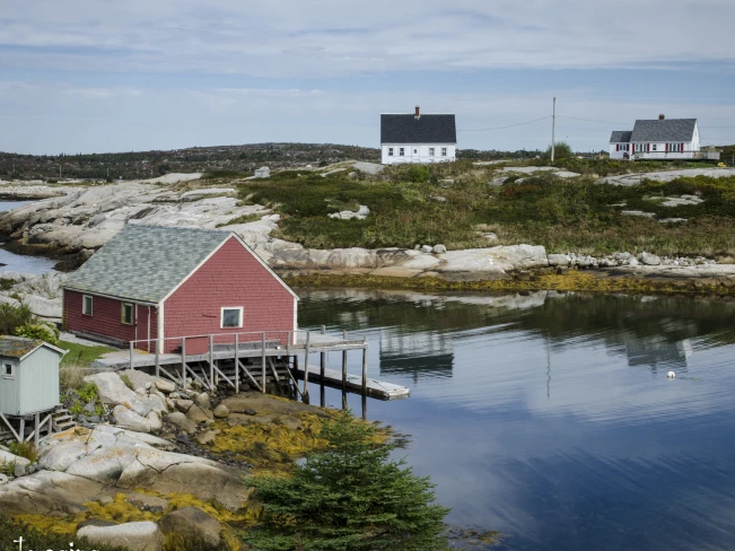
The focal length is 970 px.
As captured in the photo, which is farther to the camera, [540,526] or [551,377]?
[551,377]

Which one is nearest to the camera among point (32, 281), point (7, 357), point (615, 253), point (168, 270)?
point (7, 357)

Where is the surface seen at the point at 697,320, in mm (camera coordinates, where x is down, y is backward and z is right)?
(2515, -54354, 18596)

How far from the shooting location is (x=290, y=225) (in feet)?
250

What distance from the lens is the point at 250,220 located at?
77.6 m

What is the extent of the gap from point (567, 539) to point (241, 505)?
785 centimetres

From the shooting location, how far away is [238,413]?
31030mm

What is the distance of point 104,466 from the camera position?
22707 mm

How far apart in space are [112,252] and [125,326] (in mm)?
4647

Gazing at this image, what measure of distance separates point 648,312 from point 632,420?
25131 mm

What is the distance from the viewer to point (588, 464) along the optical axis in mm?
28706

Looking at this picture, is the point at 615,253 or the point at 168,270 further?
the point at 615,253

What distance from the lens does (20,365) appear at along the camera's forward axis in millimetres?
23559

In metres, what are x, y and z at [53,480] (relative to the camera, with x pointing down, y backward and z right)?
(4.58, -21.64, -7.01)

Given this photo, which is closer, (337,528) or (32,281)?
(337,528)

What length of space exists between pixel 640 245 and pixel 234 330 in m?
45.8

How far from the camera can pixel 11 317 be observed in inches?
1340

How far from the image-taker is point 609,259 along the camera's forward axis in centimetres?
7014

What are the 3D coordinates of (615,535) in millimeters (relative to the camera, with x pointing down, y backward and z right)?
(6318, -23379, 6030)

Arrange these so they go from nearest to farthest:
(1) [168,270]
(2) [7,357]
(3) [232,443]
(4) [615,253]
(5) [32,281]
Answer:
(2) [7,357]
(3) [232,443]
(1) [168,270]
(5) [32,281]
(4) [615,253]

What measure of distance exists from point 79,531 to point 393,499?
6695 mm

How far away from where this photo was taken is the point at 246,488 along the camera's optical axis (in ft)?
78.0

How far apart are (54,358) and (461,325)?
30228mm
